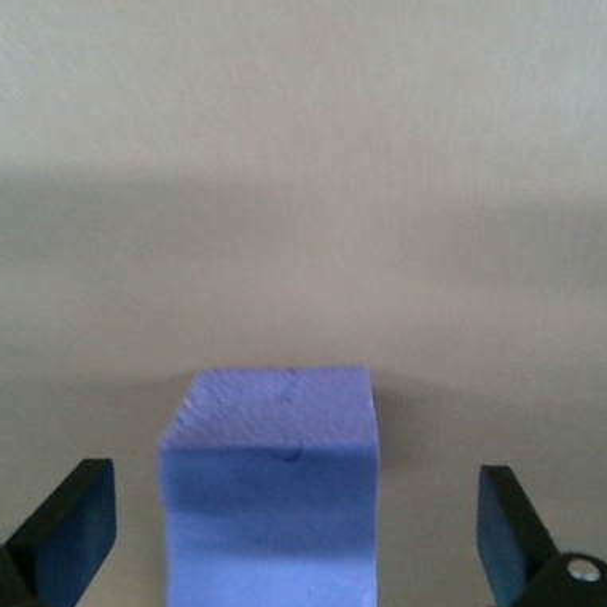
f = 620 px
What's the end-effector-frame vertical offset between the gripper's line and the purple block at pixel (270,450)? 1.5 centimetres up
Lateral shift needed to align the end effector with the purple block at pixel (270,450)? 0.6 centimetres left
